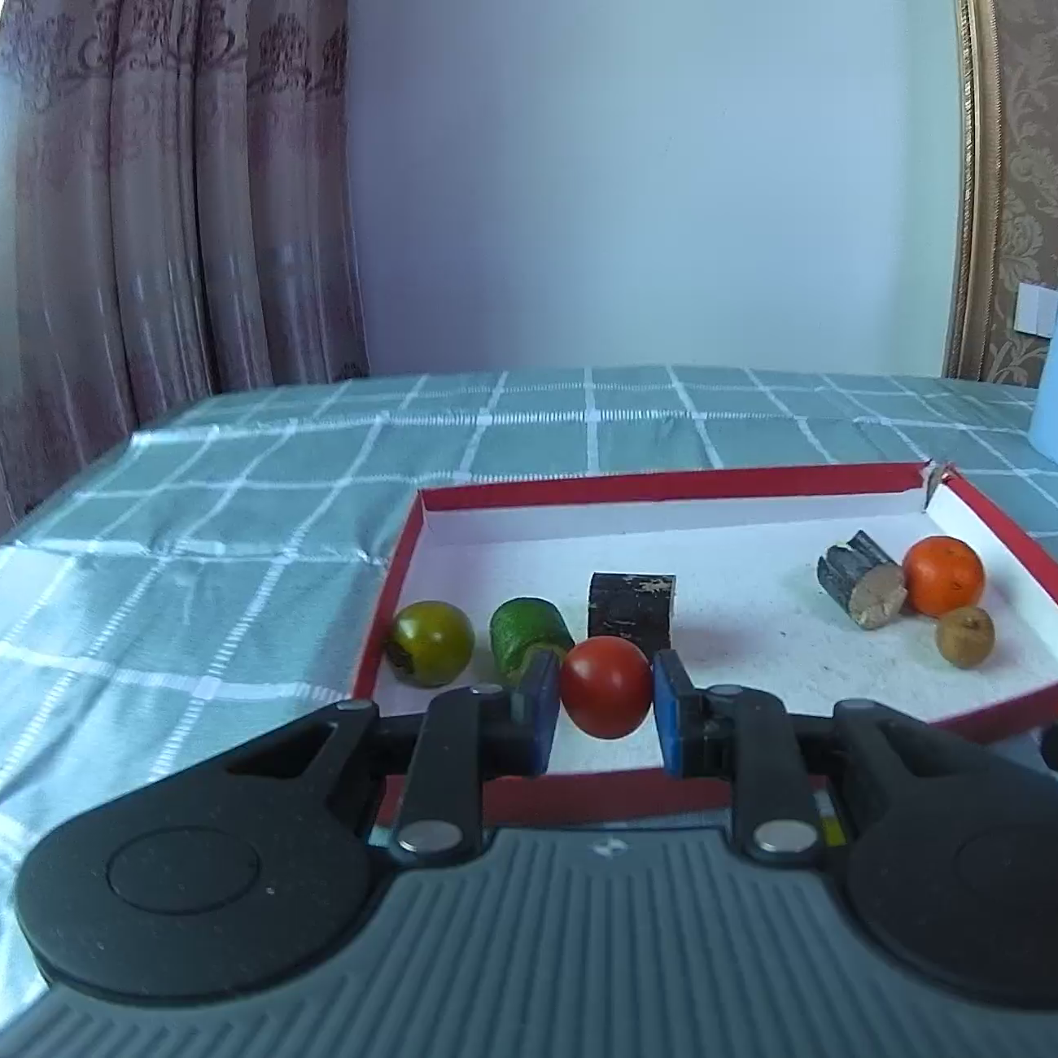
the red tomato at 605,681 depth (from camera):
13 cm
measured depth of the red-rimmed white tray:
33 cm
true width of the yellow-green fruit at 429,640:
3 cm
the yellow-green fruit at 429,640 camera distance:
22 cm
